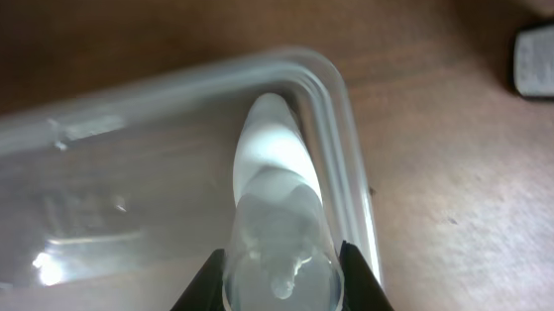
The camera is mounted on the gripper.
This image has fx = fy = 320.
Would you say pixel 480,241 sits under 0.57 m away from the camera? Yep.
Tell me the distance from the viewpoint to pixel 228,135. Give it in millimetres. 227 mm.
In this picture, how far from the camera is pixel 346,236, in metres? 0.239 m.
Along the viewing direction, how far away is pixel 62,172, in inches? 9.3 in.
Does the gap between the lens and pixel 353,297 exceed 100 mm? Nope.
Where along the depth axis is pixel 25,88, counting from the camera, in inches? 8.9 in.
